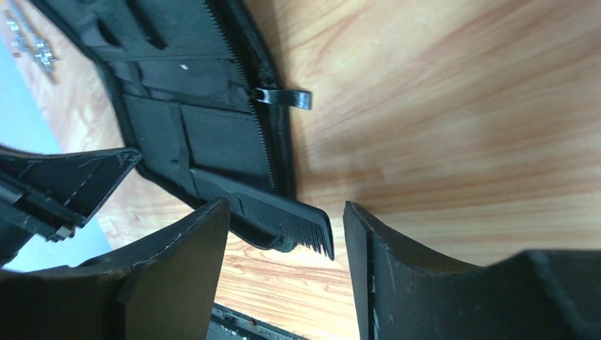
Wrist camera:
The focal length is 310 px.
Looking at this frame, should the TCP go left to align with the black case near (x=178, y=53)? Yes.
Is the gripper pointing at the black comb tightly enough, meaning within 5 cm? Yes.
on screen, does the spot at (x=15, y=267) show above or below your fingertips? Below.
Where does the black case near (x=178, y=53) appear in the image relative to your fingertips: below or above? Above.
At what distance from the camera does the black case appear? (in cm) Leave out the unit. 17.9
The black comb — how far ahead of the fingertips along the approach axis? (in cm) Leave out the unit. 0.7
